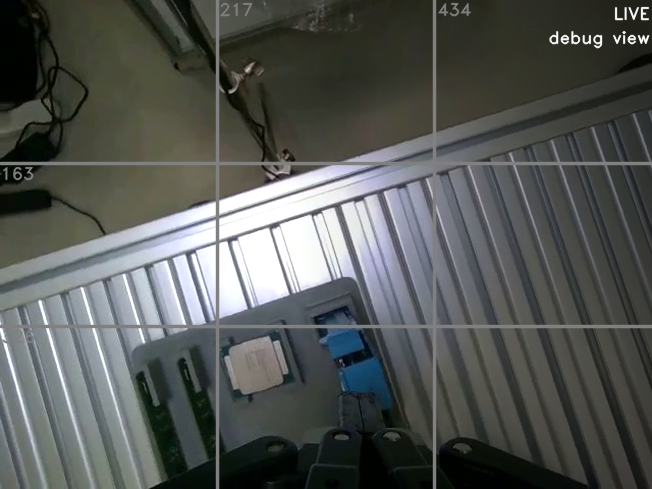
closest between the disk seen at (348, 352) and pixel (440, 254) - The disk seen at (348, 352)
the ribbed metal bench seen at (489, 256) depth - 357mm
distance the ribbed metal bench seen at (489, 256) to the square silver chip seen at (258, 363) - 223mm
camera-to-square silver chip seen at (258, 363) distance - 335mm
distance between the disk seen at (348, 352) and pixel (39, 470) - 335mm
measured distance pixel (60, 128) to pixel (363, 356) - 1369mm
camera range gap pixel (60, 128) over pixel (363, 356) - 1008mm
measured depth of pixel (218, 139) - 1218mm
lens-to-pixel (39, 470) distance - 347mm
